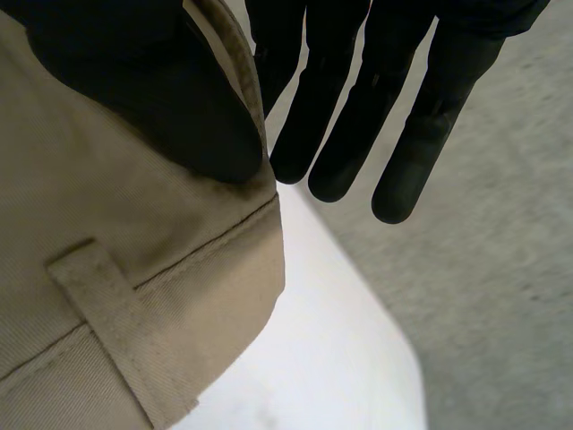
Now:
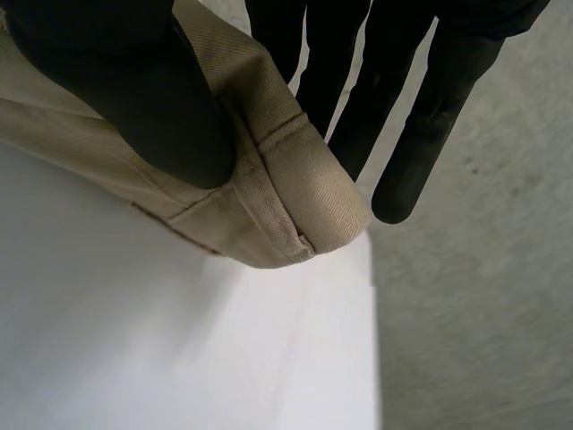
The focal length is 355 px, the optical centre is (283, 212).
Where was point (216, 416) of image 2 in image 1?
out of view
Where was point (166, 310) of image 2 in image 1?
out of view
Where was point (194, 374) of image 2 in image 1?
out of view
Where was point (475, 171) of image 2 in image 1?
[536, 298]
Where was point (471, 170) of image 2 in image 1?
[530, 296]
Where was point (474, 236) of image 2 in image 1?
[540, 368]
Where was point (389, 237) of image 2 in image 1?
[441, 361]
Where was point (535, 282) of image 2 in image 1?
out of view
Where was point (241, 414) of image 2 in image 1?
out of view
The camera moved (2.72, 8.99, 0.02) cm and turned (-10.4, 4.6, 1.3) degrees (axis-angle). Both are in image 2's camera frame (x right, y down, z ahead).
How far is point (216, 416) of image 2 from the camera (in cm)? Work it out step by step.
Same point in image 1: out of view, so can't triangulate
Depth by eye ≈ 18.8 cm
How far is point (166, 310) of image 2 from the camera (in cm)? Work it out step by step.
Same point in image 1: out of view, so can't triangulate
Depth by eye ≈ 19.7 cm
